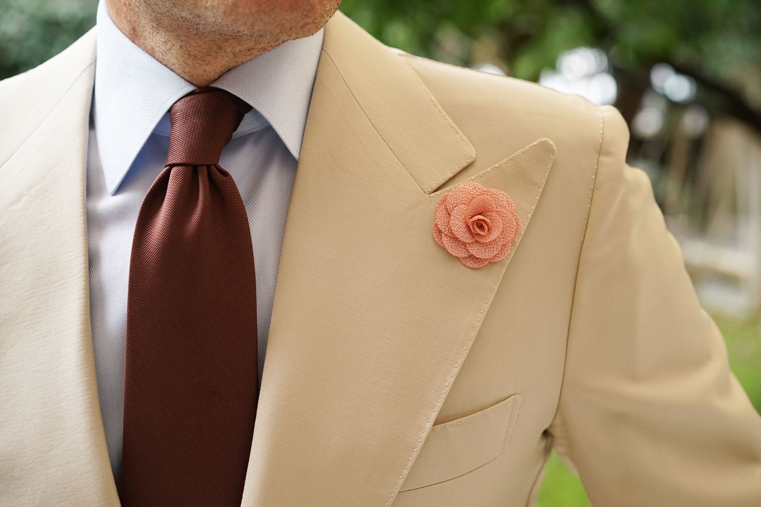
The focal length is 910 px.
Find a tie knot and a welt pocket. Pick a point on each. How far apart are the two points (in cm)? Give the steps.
Tie knot: pixel (203, 126), depth ~ 51.4 cm
Welt pocket: pixel (465, 444), depth ~ 50.9 cm
Difference in the image plane ~ 23.2 cm
Depth difference = 51.4 - 50.9 = 0.5 cm
Total distance = sqrt(difference in the image plane**2 + depth difference**2) = sqrt(23.2**2 + 0.5**2) = 23.2 cm
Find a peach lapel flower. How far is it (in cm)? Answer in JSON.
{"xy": [476, 224], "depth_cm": 50.5}
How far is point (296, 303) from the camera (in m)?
0.491
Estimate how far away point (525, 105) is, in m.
0.550
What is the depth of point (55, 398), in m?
0.485
